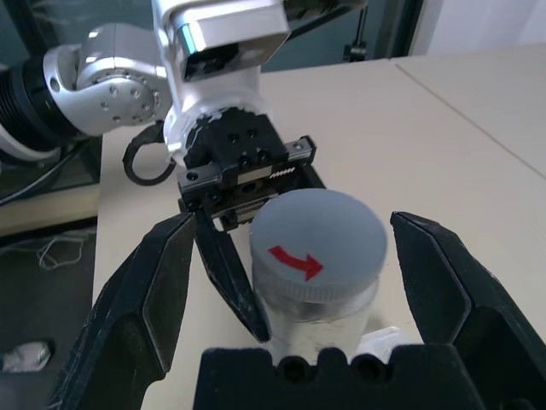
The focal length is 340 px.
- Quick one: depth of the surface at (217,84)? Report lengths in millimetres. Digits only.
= 181
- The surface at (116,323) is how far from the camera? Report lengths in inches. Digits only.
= 2.9
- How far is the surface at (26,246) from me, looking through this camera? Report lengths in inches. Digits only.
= 51.5
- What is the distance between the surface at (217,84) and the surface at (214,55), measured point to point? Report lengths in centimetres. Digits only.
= 3.0
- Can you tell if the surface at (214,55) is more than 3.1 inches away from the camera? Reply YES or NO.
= YES
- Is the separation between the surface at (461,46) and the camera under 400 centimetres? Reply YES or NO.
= YES
